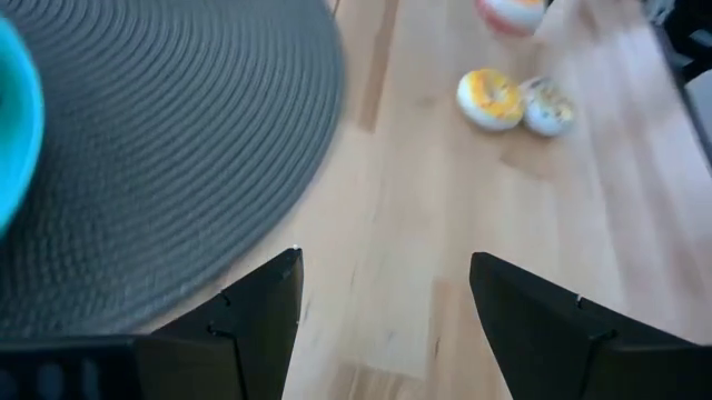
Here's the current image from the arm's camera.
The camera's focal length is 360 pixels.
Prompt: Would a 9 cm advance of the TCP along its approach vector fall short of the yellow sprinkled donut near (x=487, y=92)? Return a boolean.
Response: True

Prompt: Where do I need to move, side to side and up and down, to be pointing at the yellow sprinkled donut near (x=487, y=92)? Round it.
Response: 8 cm to the right, 4 cm up

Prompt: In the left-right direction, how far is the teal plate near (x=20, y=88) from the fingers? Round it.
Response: 14 cm to the left

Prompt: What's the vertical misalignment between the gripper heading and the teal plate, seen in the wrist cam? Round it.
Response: 5 cm up

